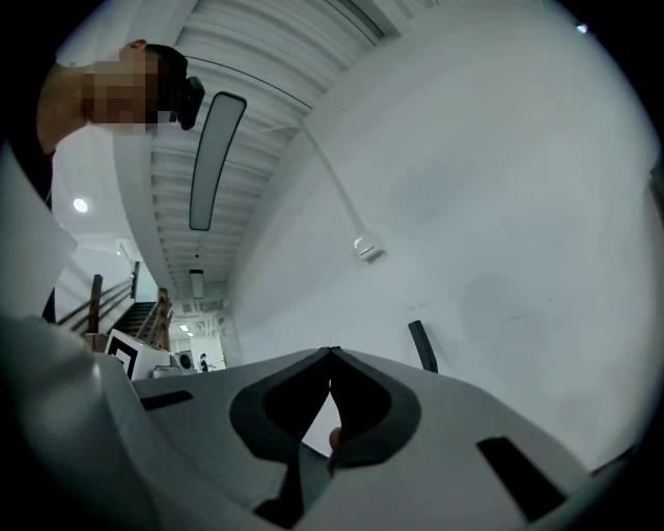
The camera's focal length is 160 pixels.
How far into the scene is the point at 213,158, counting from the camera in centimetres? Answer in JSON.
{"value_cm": 75.6}
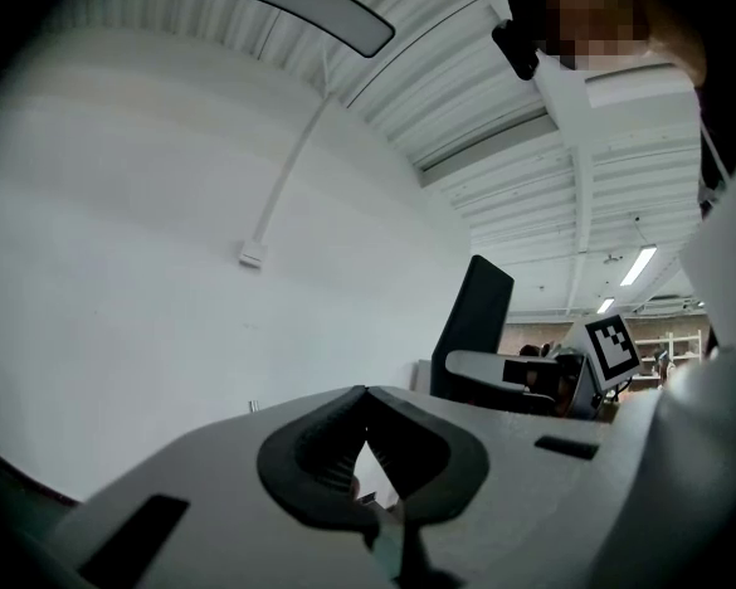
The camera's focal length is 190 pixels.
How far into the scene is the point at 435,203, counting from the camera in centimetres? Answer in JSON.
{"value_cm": 168.6}
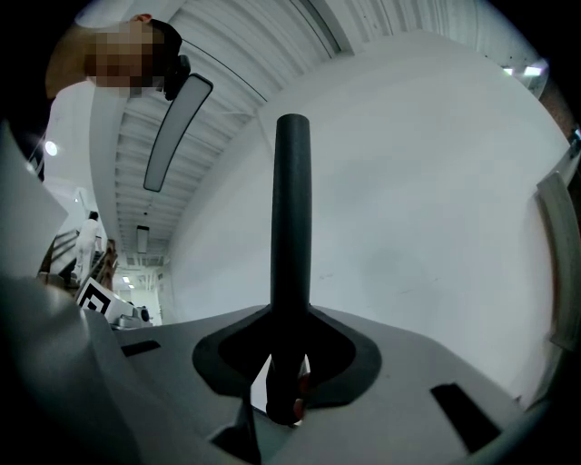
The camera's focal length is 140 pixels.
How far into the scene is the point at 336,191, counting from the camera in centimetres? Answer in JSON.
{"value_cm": 54.8}
